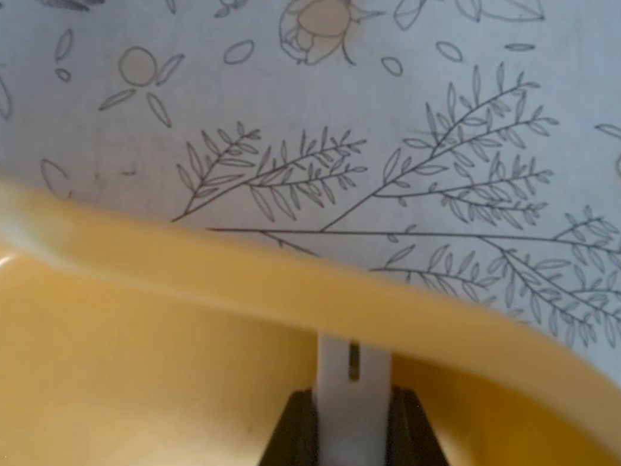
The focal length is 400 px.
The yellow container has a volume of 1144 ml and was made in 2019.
**How much distance separates the camera from pixel (191,202), in cm?**
10.4

**distance camera pixel (457,250)
Measure in cm.**
10.3

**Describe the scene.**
A yellow-orange container with a rounded rim fills the lower part of the view. Behind it is a pale surface printed with dark outlines of leafy branches and flowers. Dark gripper fingers and a pale slotted piece are at the bottom edge.

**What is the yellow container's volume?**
The yellow container's volume is 1144 ml.

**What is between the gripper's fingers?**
A pale rectangular piece with a dark slot

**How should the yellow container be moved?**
Grip it gently by its rim and keep it level.

